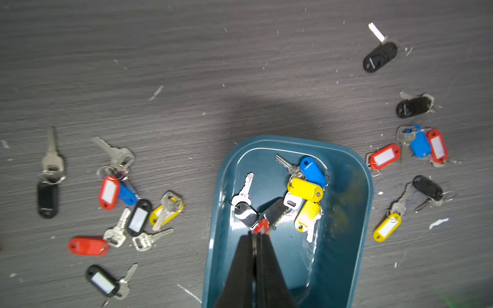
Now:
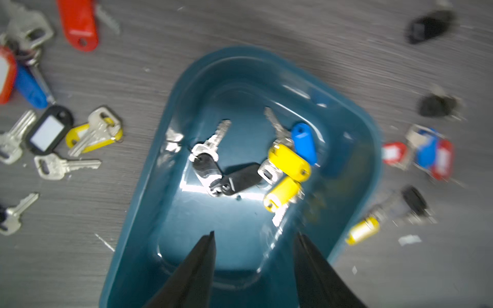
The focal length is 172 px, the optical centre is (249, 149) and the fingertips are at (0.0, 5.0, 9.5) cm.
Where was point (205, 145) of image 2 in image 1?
[240, 195]
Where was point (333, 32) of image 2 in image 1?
[308, 88]
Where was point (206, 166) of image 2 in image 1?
[244, 210]
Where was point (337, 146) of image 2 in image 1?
[337, 167]
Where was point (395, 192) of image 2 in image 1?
[407, 185]
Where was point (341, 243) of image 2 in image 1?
[368, 244]
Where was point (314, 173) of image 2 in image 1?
[327, 190]
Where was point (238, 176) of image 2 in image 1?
[269, 211]
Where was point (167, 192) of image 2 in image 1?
[222, 238]
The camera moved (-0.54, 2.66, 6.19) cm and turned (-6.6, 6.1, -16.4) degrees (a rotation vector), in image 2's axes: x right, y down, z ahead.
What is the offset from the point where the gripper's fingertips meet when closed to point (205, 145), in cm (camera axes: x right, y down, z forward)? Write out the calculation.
Same point in image 1: (240, 195)
Lens distortion: small, but non-square pixels can throw off triangulation
Estimated depth ~ 17.2 cm
Right of the camera = (x - centre x) * depth / focal length = (205 - 249) * 17.2 / 172 = -4.4 cm
Down from the camera = (y - centre y) * depth / focal length = (145 - 149) * 17.2 / 172 = -0.4 cm
From the fingertips = (right, down, depth) - fingertips = (-4.4, -0.4, 17.2) - (0.0, 5.0, 9.5) = (-4.4, -5.4, 7.7) cm
Between the fingers? no
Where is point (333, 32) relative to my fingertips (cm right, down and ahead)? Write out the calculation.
Same point in image 1: (308, 88)
Lens distortion: small
Corrected for the turn = (308, 88) rotated by (6.6, -6.1, 16.4) degrees = (308, 85)
Parallax in y = 85 - 32 = 53 px
Pixels from centre = 85 - 149 = -64 px
Depth = (focal length * move down - pixels from centre * move ahead) / parallax = (172 * 2.66 - (-64) * 6.19) / 53 = (457.52 - (-396.16)) / 53 = 853.68 / 53 = 16.1 cm
Right of the camera ~ 7.8 cm
Down from the camera ~ -10.2 cm
From the fingertips = (right, down, depth) - fingertips = (7.8, -10.2, 16.1) - (0.0, 5.0, 9.5) = (7.8, -15.2, 6.6) cm
Between the fingers? no
